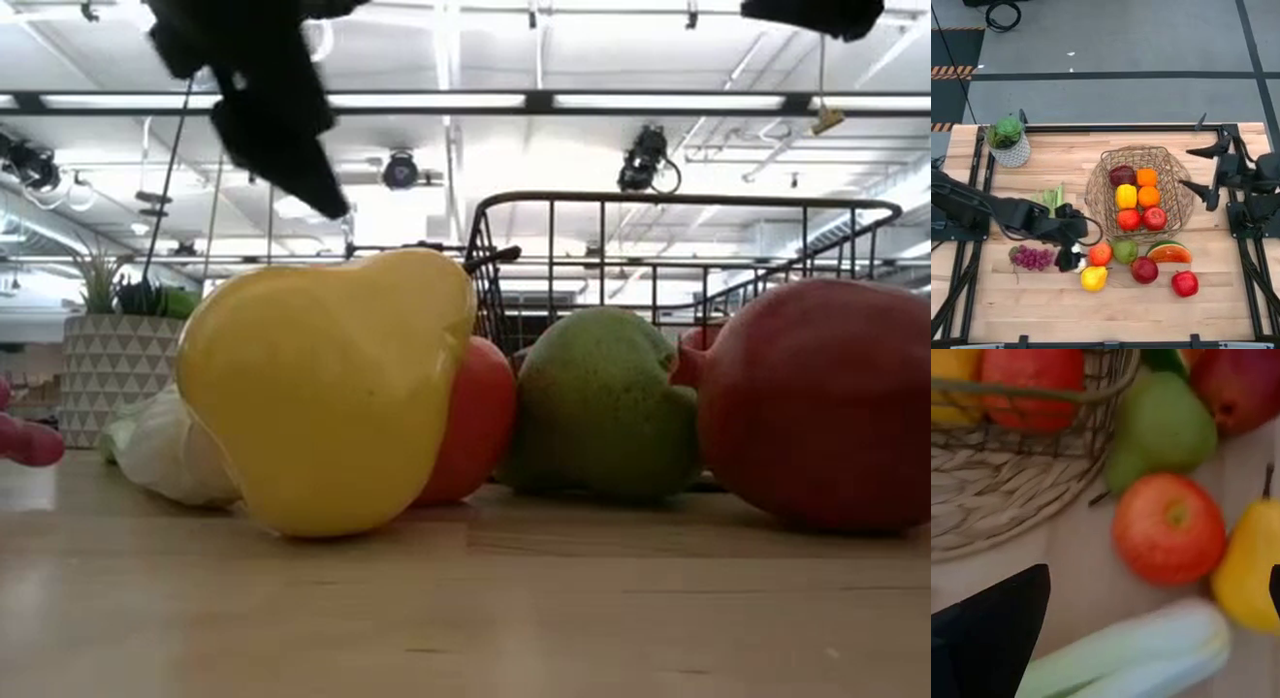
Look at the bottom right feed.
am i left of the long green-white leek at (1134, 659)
no
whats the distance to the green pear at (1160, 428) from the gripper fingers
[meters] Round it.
about 0.13m
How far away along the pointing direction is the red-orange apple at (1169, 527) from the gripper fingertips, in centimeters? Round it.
about 8cm
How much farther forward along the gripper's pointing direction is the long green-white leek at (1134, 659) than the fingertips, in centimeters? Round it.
about 5cm
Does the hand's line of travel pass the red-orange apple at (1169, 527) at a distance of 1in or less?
yes
